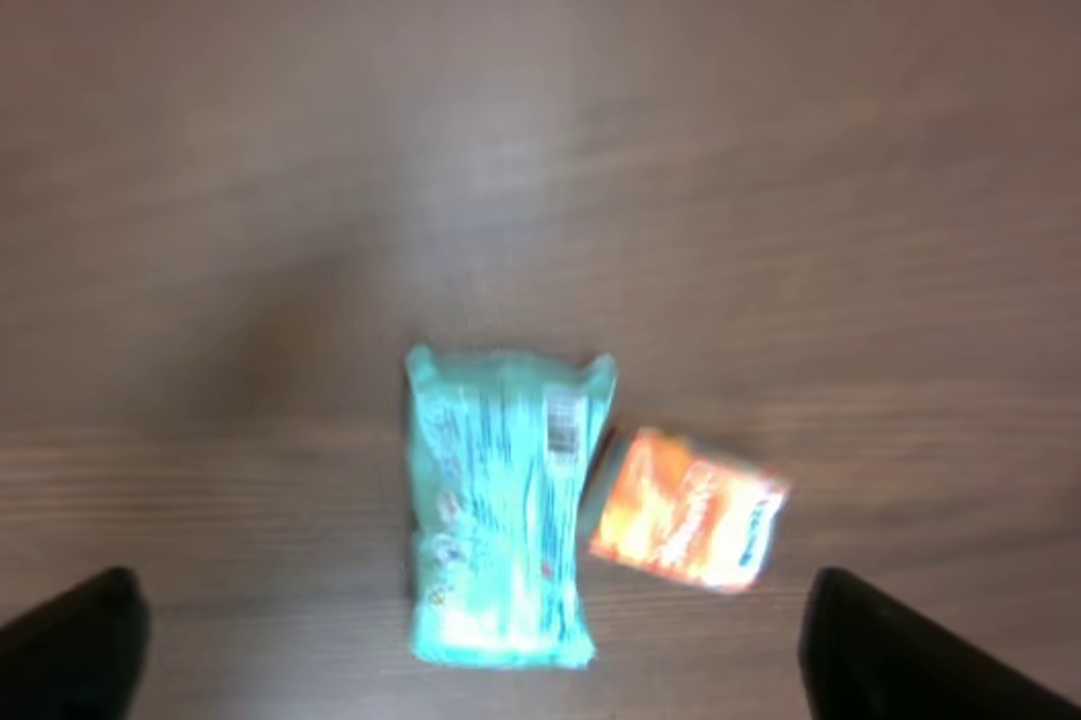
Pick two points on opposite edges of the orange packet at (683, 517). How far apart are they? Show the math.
Actual size ≈ 5.9 cm
Opposite edges: (664, 575), (704, 454)
Size in pixels = √((704 − 664)² + (575 − 454)²) = 127 px
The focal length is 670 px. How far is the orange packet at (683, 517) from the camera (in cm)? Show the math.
Distance from the camera = focal length × actual size ÷ size in pixels = 670 × 5.9 ÷ 127 = 31.1 cm
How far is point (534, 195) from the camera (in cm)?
29.6
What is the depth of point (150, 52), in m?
0.272
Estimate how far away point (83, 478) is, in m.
0.289
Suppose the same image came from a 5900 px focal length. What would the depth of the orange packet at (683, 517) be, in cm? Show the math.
Distance from the camera = focal length × actual size ÷ size in pixels = 5900 × 5.9 ÷ 127 = 274.1 cm
